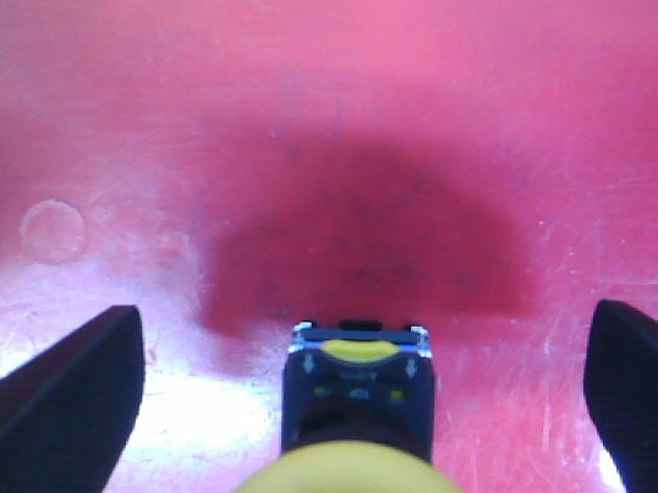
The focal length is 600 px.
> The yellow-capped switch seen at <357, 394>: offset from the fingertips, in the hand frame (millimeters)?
2 millimetres to the left, 4 millimetres down, 10 millimetres back
